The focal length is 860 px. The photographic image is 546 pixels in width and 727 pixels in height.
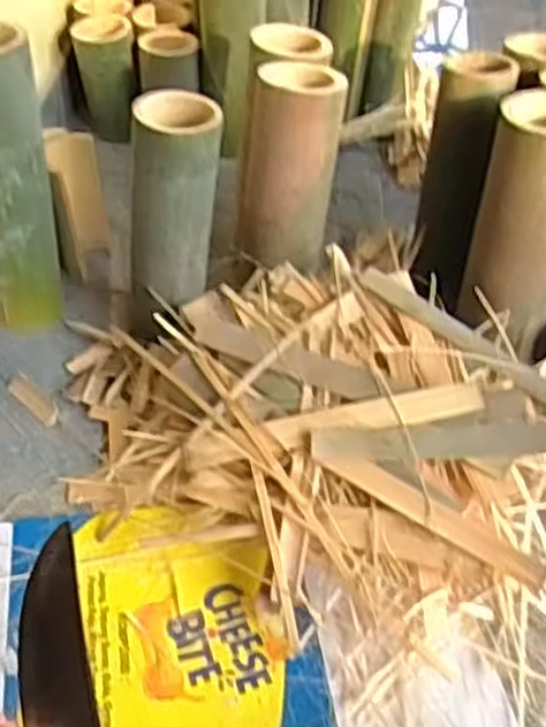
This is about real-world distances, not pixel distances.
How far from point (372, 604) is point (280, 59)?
55.3cm

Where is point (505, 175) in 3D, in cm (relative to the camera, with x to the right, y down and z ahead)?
(23.3, -18.9, 87.8)

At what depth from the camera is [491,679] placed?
27.67 inches

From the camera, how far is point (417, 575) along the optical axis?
2.418ft

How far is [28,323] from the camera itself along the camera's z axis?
3.251ft

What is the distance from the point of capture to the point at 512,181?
2.866 ft

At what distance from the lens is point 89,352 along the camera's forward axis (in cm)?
95.8

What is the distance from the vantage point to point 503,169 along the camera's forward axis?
2.883 feet

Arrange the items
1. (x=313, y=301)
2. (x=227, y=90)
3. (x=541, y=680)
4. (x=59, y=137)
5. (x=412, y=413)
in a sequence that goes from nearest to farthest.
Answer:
(x=541, y=680)
(x=412, y=413)
(x=313, y=301)
(x=59, y=137)
(x=227, y=90)

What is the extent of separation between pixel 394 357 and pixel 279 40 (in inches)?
14.71

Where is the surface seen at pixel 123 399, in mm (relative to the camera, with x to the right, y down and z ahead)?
(-158, 39, 903)

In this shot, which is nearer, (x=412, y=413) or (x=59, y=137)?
(x=412, y=413)

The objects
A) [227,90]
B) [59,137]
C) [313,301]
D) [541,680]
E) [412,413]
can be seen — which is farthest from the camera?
[227,90]

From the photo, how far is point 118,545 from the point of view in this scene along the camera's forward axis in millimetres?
776

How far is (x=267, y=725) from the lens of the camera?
0.668 meters

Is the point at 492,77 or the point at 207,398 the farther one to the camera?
the point at 492,77

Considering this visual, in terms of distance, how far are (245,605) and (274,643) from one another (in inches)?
1.68

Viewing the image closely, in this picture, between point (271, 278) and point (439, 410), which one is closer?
point (439, 410)

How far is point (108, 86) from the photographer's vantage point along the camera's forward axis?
1271 millimetres

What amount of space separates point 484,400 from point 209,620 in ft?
1.047

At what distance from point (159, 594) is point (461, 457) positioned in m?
0.297

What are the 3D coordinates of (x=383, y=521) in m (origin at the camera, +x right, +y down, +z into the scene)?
(0.096, 0.138, 0.753)

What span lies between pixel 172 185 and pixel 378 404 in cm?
29.0
